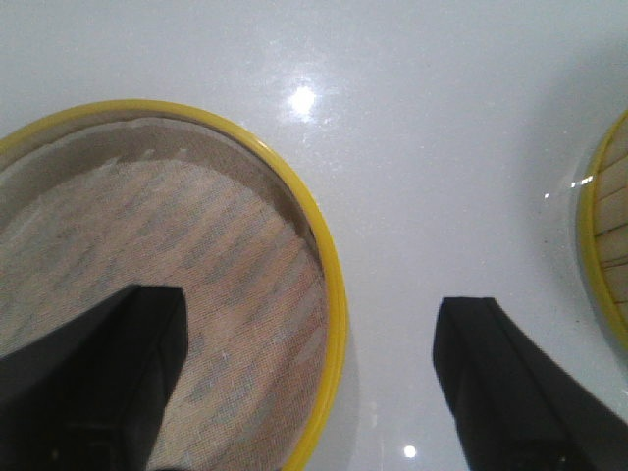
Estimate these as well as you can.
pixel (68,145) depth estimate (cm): 26.6
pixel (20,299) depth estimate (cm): 26.7
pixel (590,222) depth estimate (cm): 26.3
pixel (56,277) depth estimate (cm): 26.9
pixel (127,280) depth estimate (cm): 26.6
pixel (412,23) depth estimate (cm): 32.0
